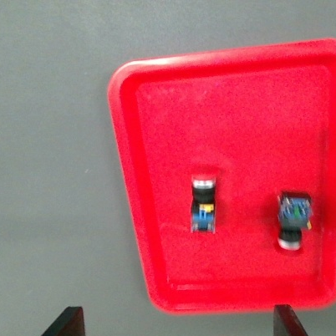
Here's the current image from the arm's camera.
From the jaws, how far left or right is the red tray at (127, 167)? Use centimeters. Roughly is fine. To be in line with the red tray at (127, 167), the fingertips should slide 8 centimeters to the left.
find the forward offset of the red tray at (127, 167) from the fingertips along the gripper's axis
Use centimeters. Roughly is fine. The approach-axis offset between the TCP and the red tray at (127, 167) is 23 centimeters.
